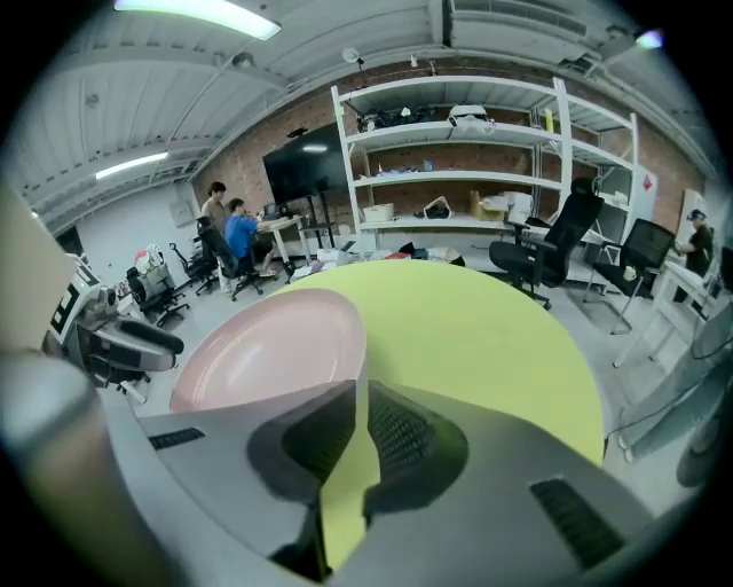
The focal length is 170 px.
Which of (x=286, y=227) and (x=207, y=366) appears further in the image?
(x=286, y=227)

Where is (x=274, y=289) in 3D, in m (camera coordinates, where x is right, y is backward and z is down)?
(-1.121, -2.068, -0.097)

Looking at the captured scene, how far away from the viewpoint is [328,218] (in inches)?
81.89

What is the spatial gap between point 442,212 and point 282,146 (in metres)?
1.946

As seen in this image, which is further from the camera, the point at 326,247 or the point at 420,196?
the point at 326,247

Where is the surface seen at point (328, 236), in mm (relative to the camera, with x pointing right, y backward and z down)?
(-510, -2473, -898)

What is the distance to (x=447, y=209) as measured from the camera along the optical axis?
1410 mm

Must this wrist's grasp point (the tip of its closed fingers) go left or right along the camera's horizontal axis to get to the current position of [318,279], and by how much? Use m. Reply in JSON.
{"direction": "left", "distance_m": 0.098}

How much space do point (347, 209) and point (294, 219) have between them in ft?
2.505

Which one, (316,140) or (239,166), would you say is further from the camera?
(239,166)

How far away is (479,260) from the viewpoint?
5.267 feet

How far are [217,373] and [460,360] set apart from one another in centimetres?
34.4

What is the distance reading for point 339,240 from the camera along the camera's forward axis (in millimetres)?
2500

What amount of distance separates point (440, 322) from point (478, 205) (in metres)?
1.535

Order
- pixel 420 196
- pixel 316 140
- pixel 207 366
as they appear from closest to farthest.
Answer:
pixel 207 366 < pixel 316 140 < pixel 420 196

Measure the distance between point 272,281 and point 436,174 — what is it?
2301 mm

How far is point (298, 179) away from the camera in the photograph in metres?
1.749

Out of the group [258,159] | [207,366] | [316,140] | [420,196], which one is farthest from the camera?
[258,159]

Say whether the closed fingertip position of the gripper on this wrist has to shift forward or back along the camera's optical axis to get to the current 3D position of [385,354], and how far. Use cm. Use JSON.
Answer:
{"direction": "forward", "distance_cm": 10.8}

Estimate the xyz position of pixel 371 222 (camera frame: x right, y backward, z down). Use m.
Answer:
(0.092, -1.635, -0.734)

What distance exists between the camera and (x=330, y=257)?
5.163 ft

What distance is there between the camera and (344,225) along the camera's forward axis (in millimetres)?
2360

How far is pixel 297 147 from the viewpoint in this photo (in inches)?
59.47

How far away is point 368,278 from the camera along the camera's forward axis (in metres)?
0.386

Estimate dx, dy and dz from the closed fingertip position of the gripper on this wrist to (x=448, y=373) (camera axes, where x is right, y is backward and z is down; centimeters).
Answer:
(10.5, -7.0, 3.4)

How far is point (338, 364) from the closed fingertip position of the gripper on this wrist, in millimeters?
104

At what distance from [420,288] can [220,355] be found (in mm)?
374
